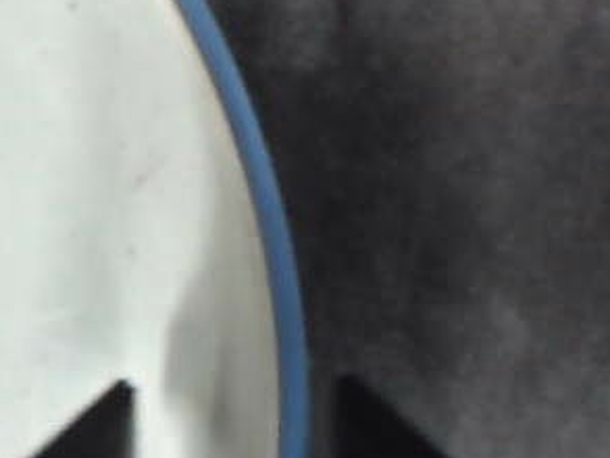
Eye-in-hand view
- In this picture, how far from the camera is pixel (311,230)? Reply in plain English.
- The estimated depth of pixel (311,230) from the camera is 5.4in.
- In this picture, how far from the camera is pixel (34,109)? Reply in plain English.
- The estimated depth of pixel (34,109) from the camera is 5.4in.
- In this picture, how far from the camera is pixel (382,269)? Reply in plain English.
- The estimated depth of pixel (382,269) from the camera is 5.3in.
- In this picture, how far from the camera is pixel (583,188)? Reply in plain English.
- The estimated depth of pixel (583,188) from the camera is 5.1in.
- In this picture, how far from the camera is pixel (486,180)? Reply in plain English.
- The estimated depth of pixel (486,180) from the camera is 5.2in.
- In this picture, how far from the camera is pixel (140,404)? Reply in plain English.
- The estimated depth of pixel (140,404) from the camera is 5.4in.
